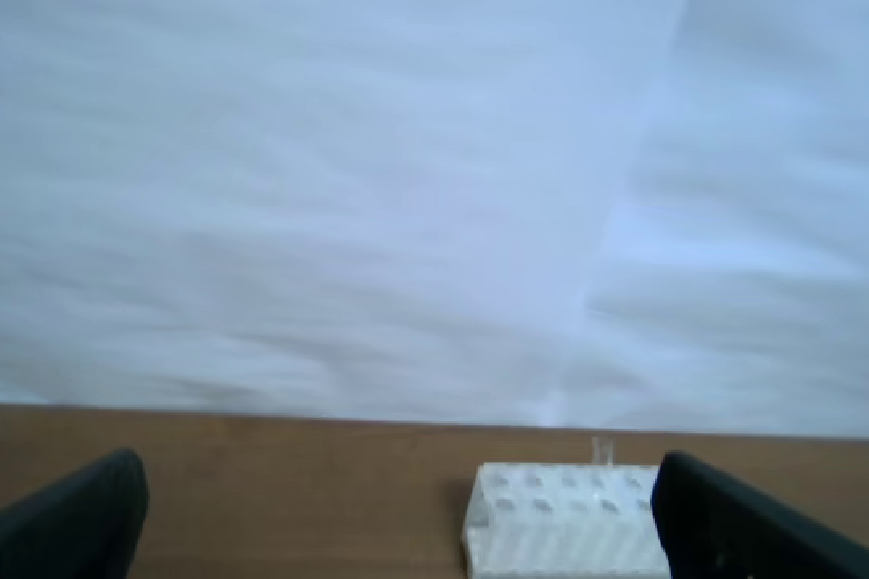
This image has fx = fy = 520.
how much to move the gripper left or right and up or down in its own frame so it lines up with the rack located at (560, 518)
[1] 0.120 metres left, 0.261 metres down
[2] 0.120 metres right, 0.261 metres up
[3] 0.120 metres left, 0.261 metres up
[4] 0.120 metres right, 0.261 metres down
4
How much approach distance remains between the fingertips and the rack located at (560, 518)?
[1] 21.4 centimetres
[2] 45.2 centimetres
1
